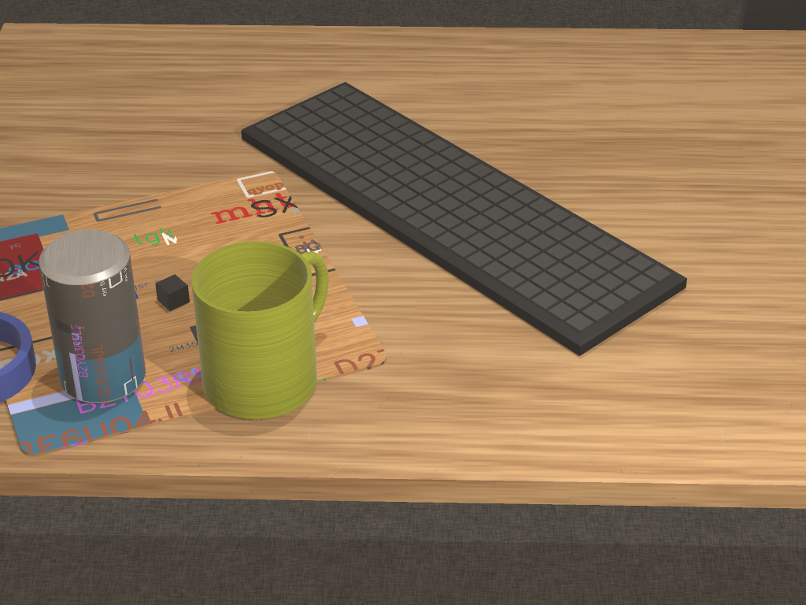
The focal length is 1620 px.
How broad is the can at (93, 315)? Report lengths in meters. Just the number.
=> 0.06
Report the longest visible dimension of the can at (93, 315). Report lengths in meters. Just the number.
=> 0.13
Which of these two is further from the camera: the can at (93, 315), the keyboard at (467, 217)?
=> keyboard
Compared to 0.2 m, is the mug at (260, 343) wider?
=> no
